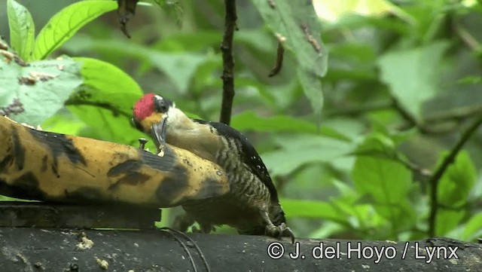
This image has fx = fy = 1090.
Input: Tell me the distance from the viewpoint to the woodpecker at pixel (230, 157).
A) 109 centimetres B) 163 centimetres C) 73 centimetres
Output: C)
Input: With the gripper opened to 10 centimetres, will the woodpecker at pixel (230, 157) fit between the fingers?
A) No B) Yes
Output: B)
